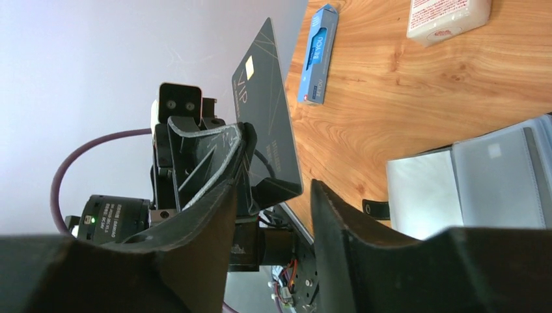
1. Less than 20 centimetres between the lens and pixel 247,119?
Yes.
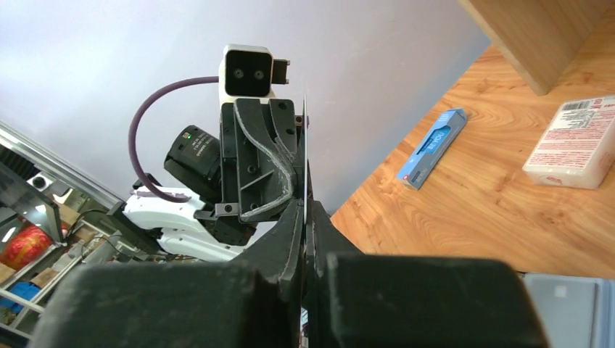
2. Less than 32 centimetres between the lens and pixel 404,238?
No.
